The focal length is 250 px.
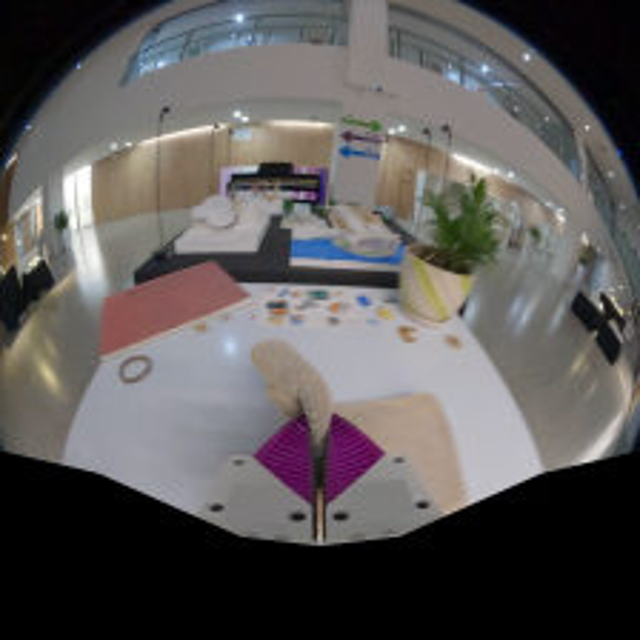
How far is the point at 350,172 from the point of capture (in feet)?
9.887

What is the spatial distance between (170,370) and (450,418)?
0.474 m

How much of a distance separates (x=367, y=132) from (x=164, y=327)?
351.2 cm

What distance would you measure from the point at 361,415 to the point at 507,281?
14.094 feet

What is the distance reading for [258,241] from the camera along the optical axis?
35.72 inches

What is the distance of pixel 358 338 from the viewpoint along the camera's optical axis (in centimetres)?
48.8

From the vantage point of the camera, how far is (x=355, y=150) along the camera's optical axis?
2814 mm

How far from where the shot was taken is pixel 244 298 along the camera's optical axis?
0.543 m

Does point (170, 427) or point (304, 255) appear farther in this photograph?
point (304, 255)

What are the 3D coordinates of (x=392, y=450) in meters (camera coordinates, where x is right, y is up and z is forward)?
(0.093, -0.167, 0.279)

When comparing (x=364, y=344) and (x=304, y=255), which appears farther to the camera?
(x=304, y=255)

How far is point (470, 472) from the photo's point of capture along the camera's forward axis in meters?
0.258

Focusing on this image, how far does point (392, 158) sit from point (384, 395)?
5.670 m

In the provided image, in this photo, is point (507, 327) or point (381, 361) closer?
point (381, 361)

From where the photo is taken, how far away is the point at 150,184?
166.07 inches

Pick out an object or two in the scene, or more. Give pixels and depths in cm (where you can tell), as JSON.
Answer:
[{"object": "beige towel", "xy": [290, 375]}, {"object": "small ring", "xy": [135, 367]}, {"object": "red mat", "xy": [172, 301], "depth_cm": 51.5}, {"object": "potted plant", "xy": [447, 252], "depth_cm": 46.3}, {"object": "white table", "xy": [201, 415], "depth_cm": 31.0}]

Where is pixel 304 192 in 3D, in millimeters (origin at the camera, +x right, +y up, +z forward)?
(-240, 1879, 3392)

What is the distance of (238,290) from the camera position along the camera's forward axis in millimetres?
572
